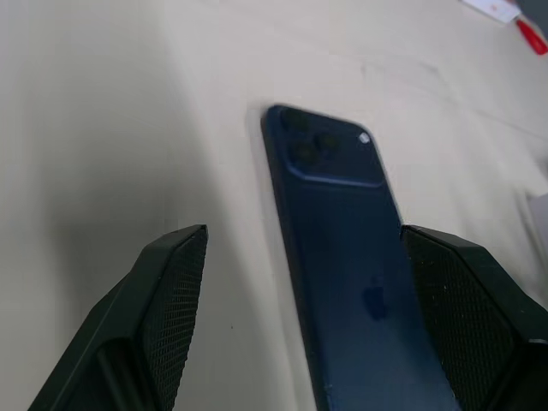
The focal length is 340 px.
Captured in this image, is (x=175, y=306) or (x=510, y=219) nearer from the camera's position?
(x=175, y=306)

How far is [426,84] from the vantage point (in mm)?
320

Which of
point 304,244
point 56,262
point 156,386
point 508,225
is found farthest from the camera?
point 508,225

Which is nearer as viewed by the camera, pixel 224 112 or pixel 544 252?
pixel 224 112

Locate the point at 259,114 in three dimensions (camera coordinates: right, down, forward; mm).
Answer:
(-8, -50, 183)

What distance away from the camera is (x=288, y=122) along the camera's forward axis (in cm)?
17.6

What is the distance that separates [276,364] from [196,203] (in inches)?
2.79

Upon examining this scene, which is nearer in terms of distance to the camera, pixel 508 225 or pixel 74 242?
pixel 74 242

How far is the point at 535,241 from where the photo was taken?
11.74 inches

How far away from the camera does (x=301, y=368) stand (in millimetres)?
134

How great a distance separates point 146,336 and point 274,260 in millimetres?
90

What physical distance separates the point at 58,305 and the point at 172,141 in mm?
77

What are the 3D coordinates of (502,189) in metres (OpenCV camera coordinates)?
(0.213, -0.015, 0.310)

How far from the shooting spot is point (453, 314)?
0.074 m

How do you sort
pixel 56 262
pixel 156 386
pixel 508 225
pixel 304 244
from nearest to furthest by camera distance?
1. pixel 156 386
2. pixel 56 262
3. pixel 304 244
4. pixel 508 225

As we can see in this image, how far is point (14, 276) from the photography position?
9.9cm

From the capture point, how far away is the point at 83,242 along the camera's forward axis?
11.2cm

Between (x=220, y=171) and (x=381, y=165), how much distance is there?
10.6 centimetres

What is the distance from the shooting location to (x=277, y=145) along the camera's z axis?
0.547 ft

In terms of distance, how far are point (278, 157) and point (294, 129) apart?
22 mm

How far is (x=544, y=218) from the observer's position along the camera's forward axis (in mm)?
289

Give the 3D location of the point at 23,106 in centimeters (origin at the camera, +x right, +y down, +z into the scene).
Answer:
(-9.2, -3.6, 12.1)

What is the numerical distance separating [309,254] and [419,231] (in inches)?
2.51
